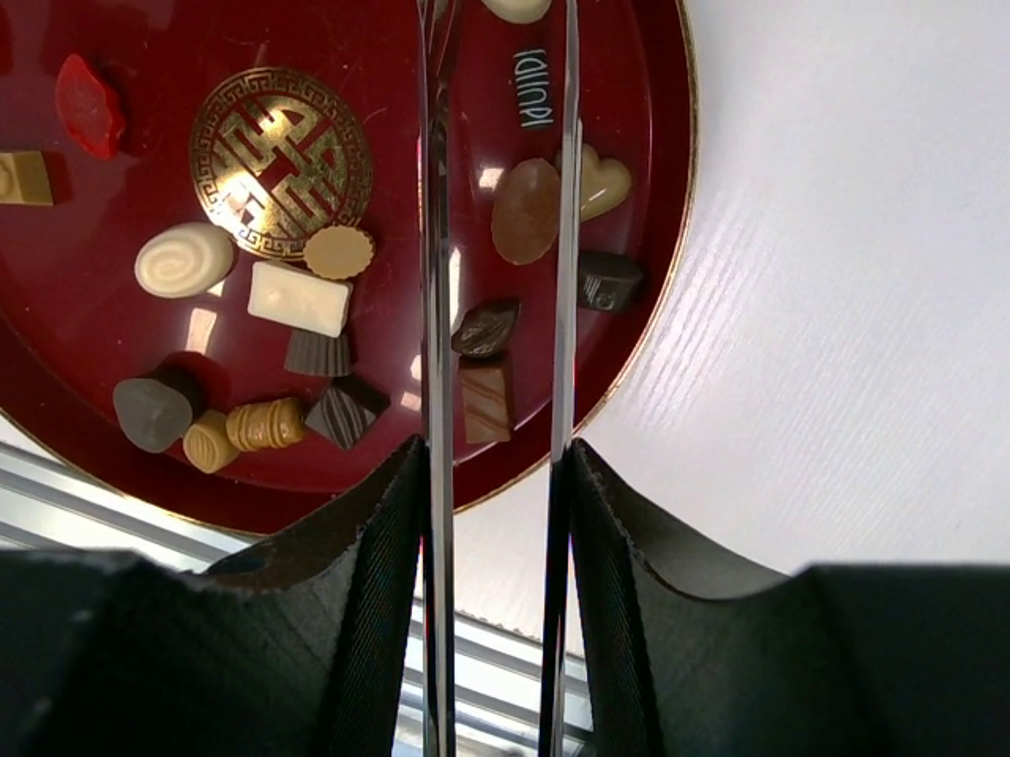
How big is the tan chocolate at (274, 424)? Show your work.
Real size ≈ 3.2 cm
Opposite edges: (227, 433), (303, 419)
Size in the image = √((303 - 227)² + (433 - 419)²) = 77 px
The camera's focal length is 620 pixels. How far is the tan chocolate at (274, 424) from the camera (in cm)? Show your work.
Distance from the camera = focal length × real size / size in the image = 620 × 3.2 / 77 = 25.8 cm
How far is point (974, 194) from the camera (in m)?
0.23
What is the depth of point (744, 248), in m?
0.24
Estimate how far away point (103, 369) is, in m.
0.26
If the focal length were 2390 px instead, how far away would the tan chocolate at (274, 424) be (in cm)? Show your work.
Distance from the camera = focal length × real size / size in the image = 2390 × 3.2 / 77 = 99.3 cm
